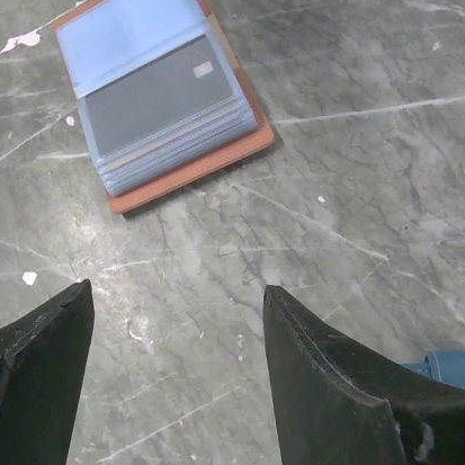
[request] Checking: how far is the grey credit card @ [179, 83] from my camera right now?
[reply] Approximately 11.3 inches.
